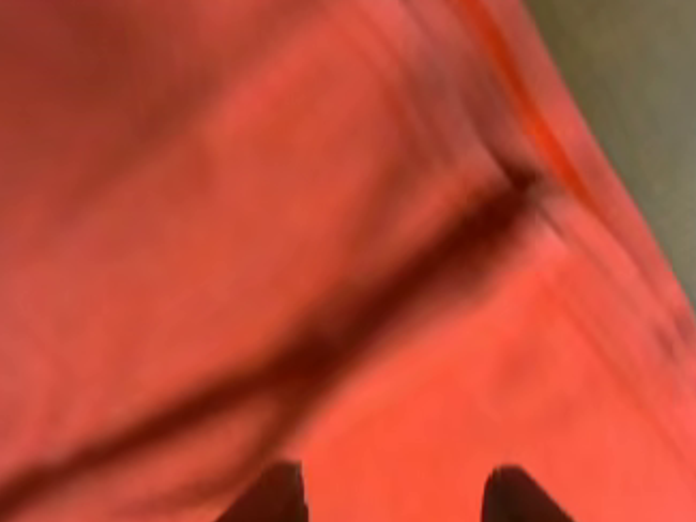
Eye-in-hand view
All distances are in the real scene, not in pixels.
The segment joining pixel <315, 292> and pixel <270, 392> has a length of 0.04 meters.
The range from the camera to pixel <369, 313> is 0.21 meters.
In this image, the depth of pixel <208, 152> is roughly 0.20 meters.
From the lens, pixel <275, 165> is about 0.19 meters away.
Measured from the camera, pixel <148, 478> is 0.25 meters away.
